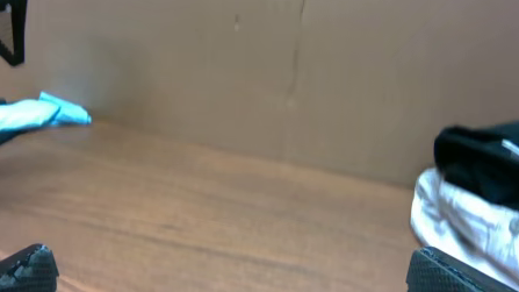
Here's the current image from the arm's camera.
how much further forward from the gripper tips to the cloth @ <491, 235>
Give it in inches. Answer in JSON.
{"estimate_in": 8.6}
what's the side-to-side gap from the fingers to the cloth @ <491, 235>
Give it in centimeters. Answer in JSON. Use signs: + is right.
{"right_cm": 25.3}
